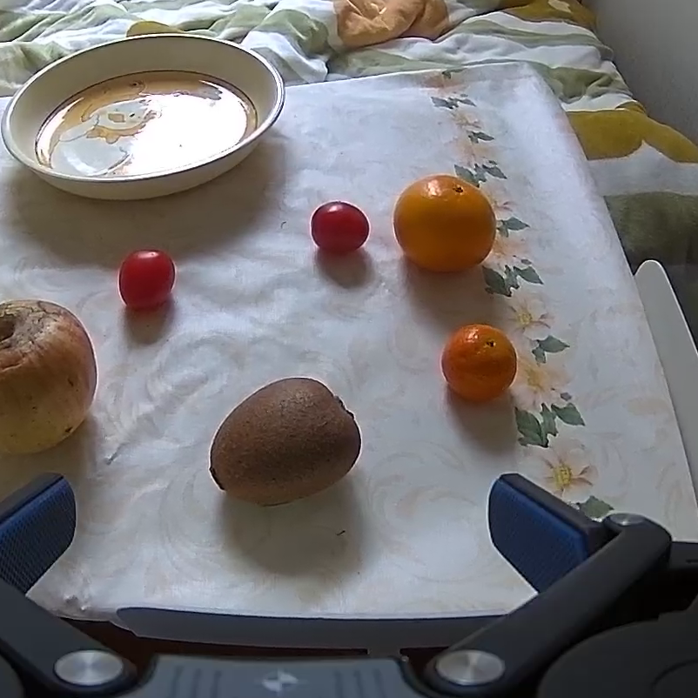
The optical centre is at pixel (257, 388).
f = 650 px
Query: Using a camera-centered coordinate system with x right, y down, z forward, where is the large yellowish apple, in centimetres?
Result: (-10.3, 1.9, 24.7)
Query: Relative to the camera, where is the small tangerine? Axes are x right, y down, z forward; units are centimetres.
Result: (9.5, 1.7, 29.2)
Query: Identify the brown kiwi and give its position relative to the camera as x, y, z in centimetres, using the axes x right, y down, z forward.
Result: (0.4, 4.5, 25.3)
